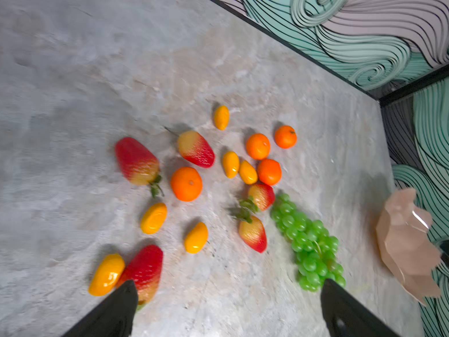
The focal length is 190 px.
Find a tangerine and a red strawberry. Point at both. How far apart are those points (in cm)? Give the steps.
Tangerine: at (186, 184), depth ≈ 24.6 cm
Red strawberry: at (194, 148), depth ≈ 26.2 cm
Offset across the image ≈ 4.5 cm
Depth offset = 26.2 - 24.6 = 1.6 cm
Total distance = sqrt(offset across the image^2 + depth offset^2) = sqrt(4.5^2 + 1.6^2) = 4.8 cm
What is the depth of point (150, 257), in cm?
21.8
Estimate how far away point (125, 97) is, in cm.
25.8
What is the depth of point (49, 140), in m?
0.210
